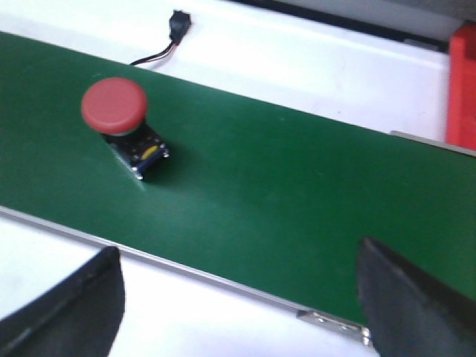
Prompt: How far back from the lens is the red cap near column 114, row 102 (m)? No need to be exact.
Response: 0.22 m.

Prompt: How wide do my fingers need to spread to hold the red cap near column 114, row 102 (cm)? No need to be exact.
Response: Maybe 4 cm.

